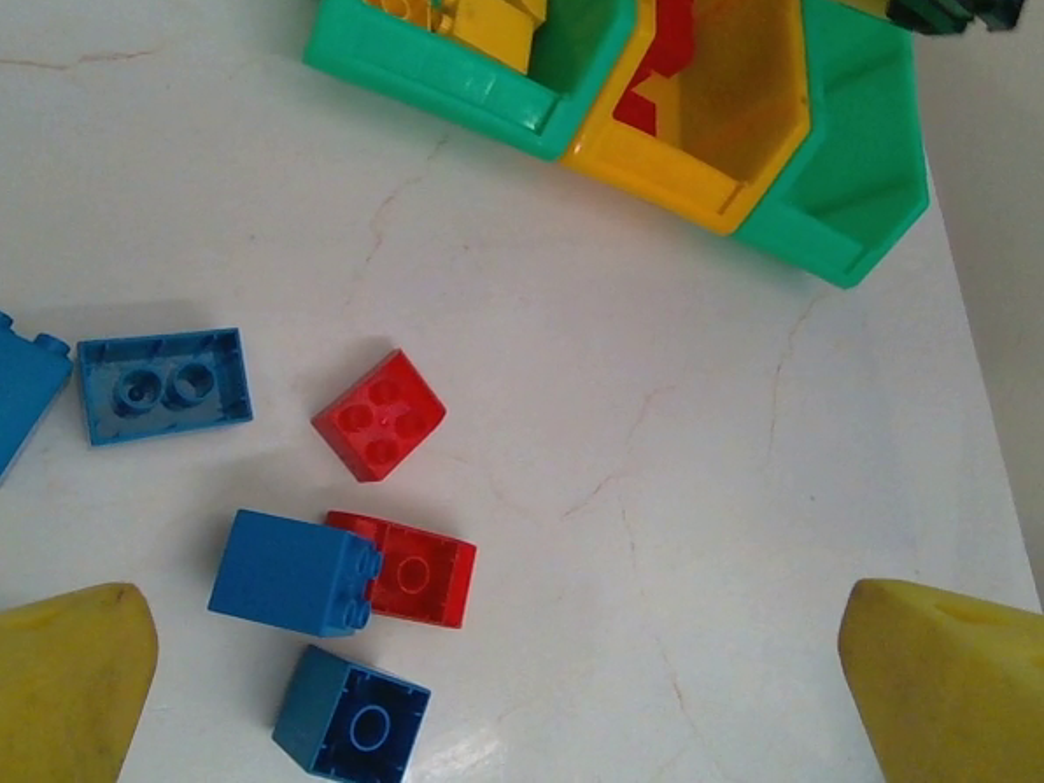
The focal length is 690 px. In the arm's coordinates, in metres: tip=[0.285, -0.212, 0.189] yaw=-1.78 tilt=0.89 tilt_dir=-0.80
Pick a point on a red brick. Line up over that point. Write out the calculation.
Red brick: at (423, 573)
Spot straight below the gripper: (227, 578)
Offset right in the image ≈ 0.072 m
Offset up in the image ≈ 0.000 m
Image right, in the arm's axes = (cos(yaw), sin(yaw)) = (cos(-1.78), sin(-1.78)) = (-0.208, -0.978)
Image up, in the arm's axes = (-sin(yaw), cos(yaw)) = (0.978, -0.208)
Move = offset right · image right + offset up · image up = 0.072 · (-0.208, -0.978) + 0.000 · (0.978, -0.208) = (-0.015, -0.070) m
New position = tip + move = (0.285, -0.212) + (-0.015, -0.070) = (0.270, -0.282) m
Length of the move = √((-0.015)² + (-0.070)²) = 0.072 m
Lined up to begin with (within 0.02 m)? 0.072 ≥ 0.02, so no
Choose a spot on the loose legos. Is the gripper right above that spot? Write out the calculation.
Loose legos: at (379, 416)
Spot straight below the gripper: (227, 578)
Offset right in the image ≈ 0.052 m
Offset up in the image ≈ 0.057 m
Image right, in the arm's axes = (cos(yaw), sin(yaw)) = (cos(-1.78), sin(-1.78)) = (-0.208, -0.978)
Image up, in the arm's axes = (-sin(yaw), cos(yaw)) = (0.978, -0.208)
Move = offset right · image right + offset up · image up = 0.052 · (-0.208, -0.978) + 0.057 · (0.978, -0.208) = (0.045, -0.063) m
New position = tip + move = (0.285, -0.212) + (0.045, -0.063) = (0.330, -0.275) m
Length of the move = √(0.045² + (-0.063)²) = 0.077 m
Lined up (within 0.02 m)? 0.077 ≥ 0.02, so no
